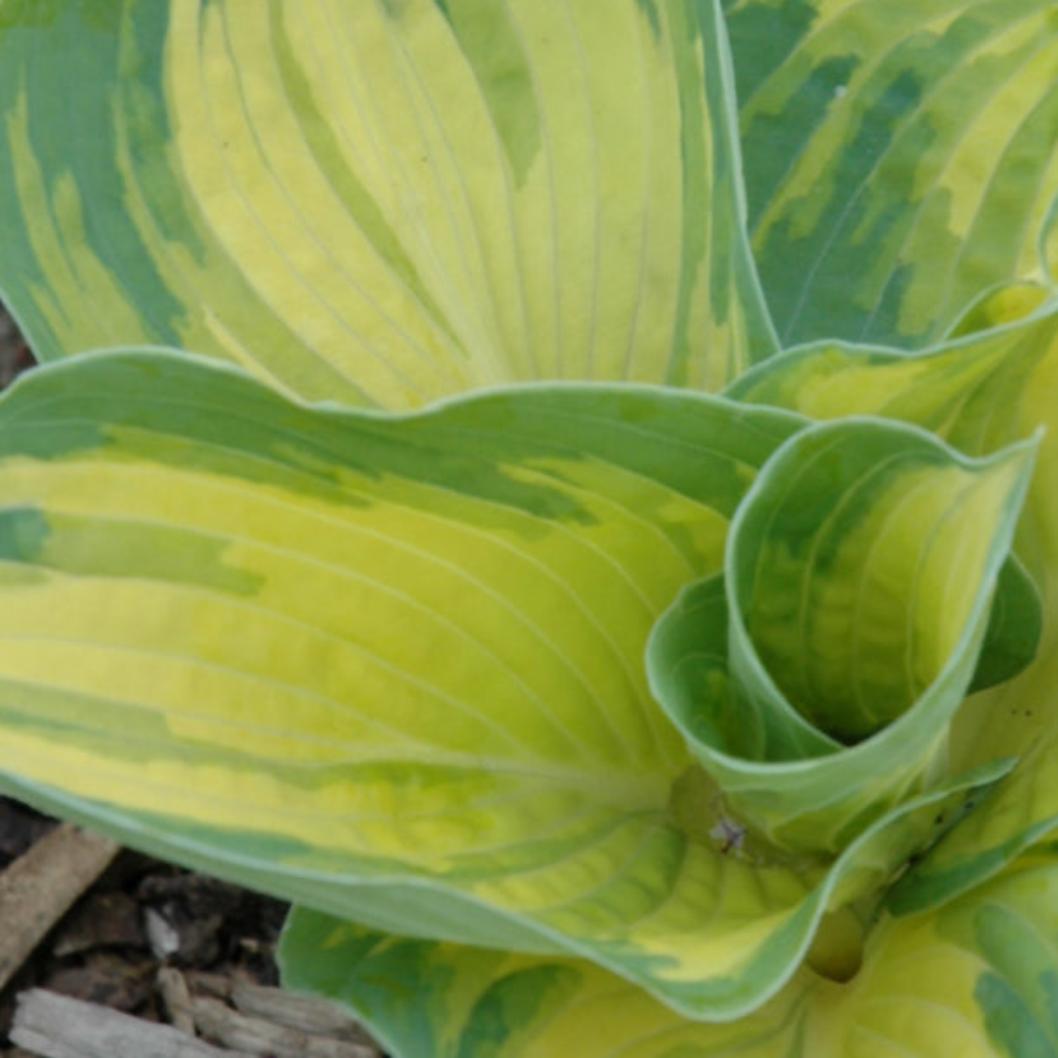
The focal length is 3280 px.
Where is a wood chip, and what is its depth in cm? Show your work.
Location: (297, 1012)
Edges: (229, 989), (370, 1036)
Apparent size = √((370 − 229)² + (1036 − 989)²) = 149 px
True size ≈ 2.4 cm
Depth = focal length × true size / apparent size = 3280 × 2.4 / 149 = 52.8 cm
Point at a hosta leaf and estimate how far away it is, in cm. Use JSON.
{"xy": [380, 77], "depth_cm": 44.7}
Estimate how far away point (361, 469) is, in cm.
40.3
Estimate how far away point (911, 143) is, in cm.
47.6
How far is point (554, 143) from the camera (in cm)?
44.7
